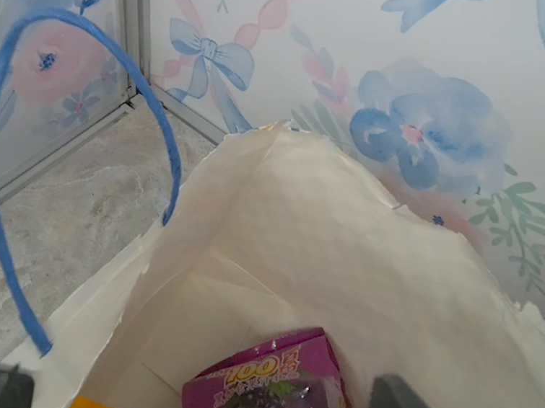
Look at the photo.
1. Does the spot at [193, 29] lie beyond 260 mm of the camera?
yes
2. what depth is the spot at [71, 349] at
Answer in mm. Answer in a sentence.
Along the camera's viewing axis, the spot at [71, 349] is 207 mm out.
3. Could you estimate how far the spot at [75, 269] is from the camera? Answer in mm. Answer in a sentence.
In this image, the depth of the spot at [75, 269] is roughly 517 mm.
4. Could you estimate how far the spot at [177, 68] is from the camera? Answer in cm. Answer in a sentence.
The spot at [177, 68] lies at roughly 68.4 cm from the camera.
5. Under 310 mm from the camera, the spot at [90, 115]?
no
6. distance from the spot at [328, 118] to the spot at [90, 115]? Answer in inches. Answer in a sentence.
The actual distance between the spot at [328, 118] and the spot at [90, 115] is close to 14.7 in.
